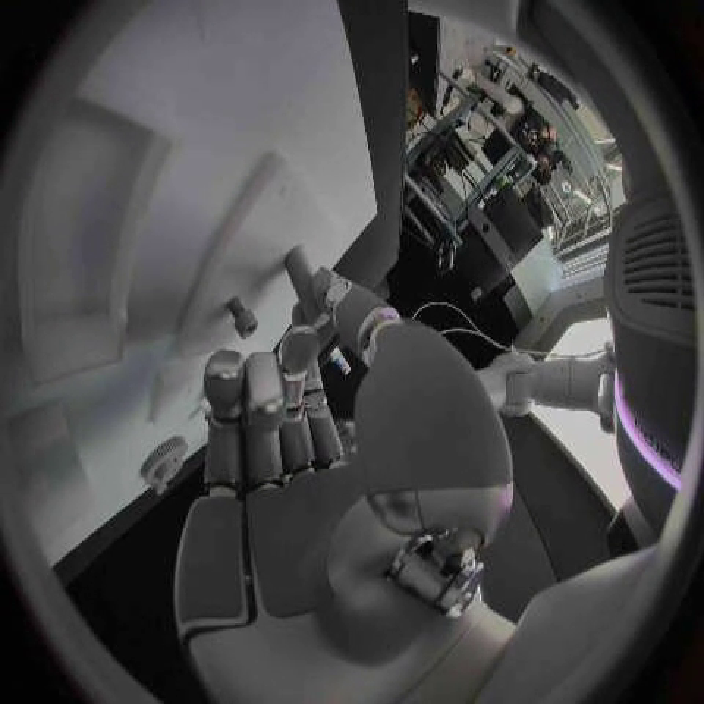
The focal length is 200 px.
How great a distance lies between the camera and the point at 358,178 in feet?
0.432

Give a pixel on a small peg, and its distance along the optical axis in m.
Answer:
[241,314], 0.108 m

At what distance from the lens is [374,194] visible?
0.569ft

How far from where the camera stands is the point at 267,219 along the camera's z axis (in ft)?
0.295

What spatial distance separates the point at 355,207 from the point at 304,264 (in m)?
0.080

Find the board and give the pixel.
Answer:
[163, 176]

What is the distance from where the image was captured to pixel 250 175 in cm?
6.7

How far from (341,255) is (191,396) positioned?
0.202m

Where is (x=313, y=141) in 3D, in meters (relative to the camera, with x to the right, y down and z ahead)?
(-0.017, -0.085, 0.078)

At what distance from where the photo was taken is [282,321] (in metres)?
0.221

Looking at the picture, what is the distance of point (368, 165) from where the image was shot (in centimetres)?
12.7

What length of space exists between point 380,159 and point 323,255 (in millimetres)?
90

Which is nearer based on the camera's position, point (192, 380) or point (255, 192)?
point (255, 192)

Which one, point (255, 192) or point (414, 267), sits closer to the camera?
point (255, 192)

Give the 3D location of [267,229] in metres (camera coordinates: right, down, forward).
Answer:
(-0.044, -0.053, 0.096)

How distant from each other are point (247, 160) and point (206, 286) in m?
0.054

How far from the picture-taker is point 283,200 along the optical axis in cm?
8.9

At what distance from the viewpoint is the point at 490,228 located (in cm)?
79.6
